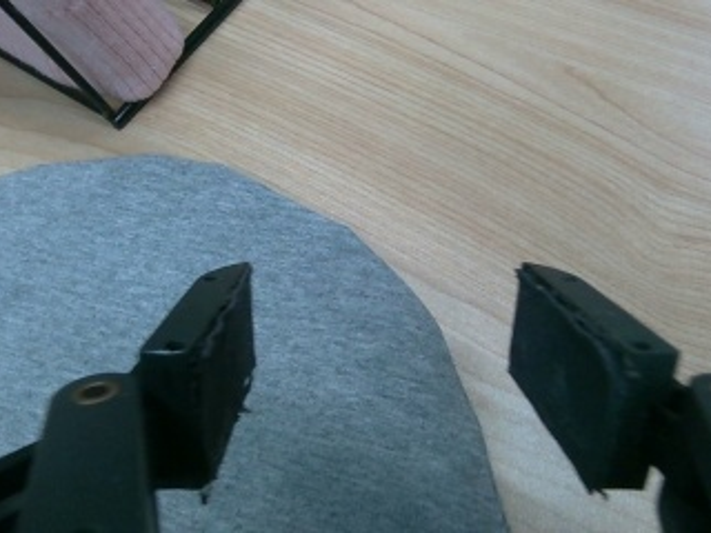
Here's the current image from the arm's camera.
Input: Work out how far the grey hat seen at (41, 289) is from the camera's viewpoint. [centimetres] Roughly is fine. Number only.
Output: 15
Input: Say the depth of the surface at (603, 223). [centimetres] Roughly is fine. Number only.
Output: 15
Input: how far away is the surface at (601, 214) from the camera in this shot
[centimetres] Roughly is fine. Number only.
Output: 15
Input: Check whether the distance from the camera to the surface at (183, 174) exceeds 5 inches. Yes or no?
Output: yes
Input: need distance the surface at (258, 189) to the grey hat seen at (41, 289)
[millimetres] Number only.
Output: 74
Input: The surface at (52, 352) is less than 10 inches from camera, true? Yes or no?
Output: yes
